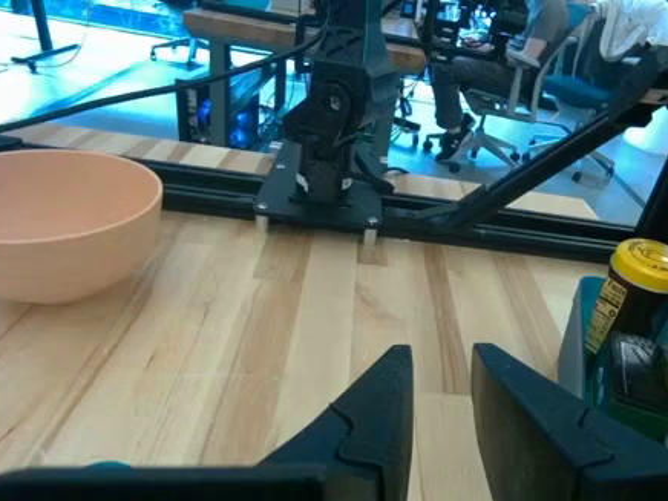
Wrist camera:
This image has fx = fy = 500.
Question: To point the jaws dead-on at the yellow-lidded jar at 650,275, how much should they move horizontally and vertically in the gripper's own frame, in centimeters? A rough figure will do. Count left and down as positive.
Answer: -14, 5

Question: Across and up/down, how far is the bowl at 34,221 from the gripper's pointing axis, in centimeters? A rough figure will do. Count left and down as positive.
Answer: 30, 3

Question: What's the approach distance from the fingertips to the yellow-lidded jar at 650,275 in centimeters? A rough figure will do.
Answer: 20

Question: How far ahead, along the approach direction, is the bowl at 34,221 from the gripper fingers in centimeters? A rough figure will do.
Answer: 28

